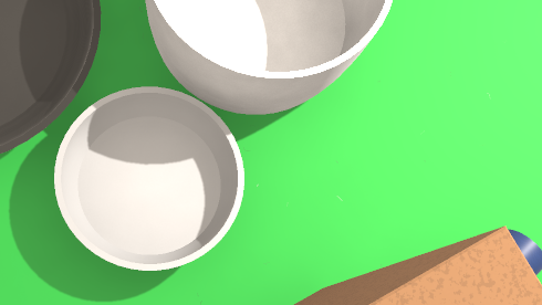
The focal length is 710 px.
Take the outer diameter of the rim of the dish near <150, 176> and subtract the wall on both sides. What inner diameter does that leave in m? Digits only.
0.099

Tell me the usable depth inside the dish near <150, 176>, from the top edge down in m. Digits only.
0.020

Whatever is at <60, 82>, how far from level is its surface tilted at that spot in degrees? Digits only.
37

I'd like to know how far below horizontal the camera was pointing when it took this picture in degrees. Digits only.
71

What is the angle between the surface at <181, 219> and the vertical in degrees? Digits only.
90

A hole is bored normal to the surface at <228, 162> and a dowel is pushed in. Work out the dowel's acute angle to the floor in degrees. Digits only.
21

